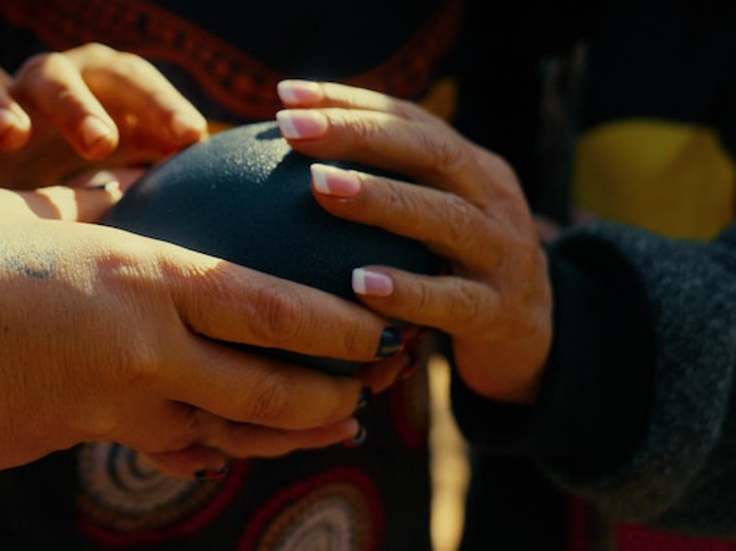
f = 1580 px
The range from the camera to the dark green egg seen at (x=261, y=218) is 0.50 metres.
